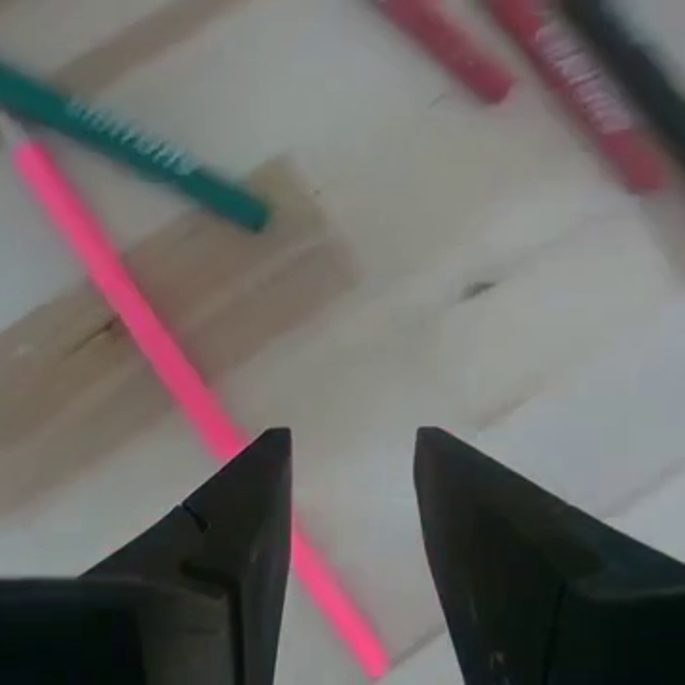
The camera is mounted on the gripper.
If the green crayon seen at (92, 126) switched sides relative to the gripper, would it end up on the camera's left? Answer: no
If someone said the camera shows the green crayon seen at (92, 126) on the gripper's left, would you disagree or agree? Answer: agree
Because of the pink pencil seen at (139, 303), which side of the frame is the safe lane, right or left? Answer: right
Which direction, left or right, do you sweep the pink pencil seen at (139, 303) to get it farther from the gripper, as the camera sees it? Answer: left
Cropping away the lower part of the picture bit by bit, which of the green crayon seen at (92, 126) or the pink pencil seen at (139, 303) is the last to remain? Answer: the green crayon
